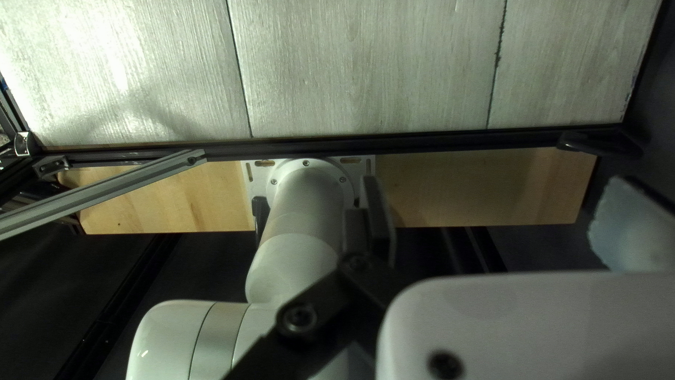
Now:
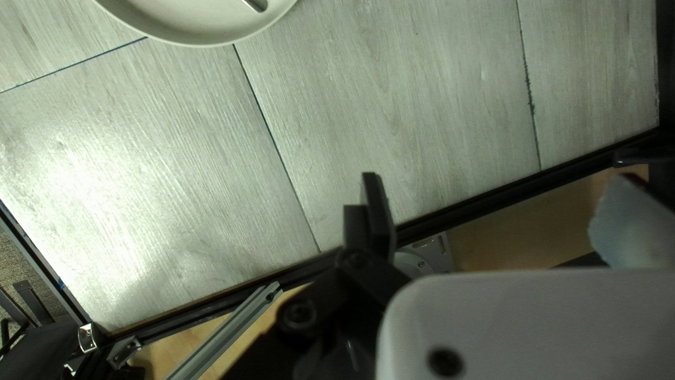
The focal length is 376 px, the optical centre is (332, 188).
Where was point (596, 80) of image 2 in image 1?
[573, 51]
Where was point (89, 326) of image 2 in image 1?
[26, 134]
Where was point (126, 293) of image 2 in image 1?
[64, 116]
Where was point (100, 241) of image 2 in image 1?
[45, 55]
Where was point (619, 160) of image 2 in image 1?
[566, 143]
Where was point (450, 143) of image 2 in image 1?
[404, 69]
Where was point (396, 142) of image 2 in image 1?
[349, 49]
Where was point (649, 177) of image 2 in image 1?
[592, 172]
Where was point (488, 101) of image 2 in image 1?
[454, 36]
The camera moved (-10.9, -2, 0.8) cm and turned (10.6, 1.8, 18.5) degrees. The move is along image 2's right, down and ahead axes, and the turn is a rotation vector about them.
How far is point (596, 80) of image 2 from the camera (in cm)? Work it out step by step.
Match in image 1: (573, 51)
Lens distortion: small
Without the rotation = (573, 51) rotated by (-10.6, -1.8, -18.5) degrees = (502, 65)
Disparity in x = 502 − 596 = -94 px
Pixels from centre = 502 − 332 = 170 px
Depth = (focal length × move right − pixels from centre × move ahead) / disparity = (376 × (-10.9) − 170 × 0.8) / (-94) = (-4098.4 − 136) / (-94) = -4234.4 / (-94) = 45.0 cm
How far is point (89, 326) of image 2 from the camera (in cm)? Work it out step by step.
Match in image 1: (26, 134)
Lens distortion: small
Without the rotation = (26, 134) rotated by (-10.6, -1.8, -18.5) degrees = (11, 308)
Disparity in x = 11 − 89 = -78 px
Pixels from centre = 11 − 332 = -321 px
Depth = (focal length × move right − pixels from centre × move ahead) / disparity = (376 × (-10.9) − (-321) × 0.8) / (-78) = (-4098.4 − (-256.8)) / (-78) = -3841.6 / (-78) = 49.3 cm
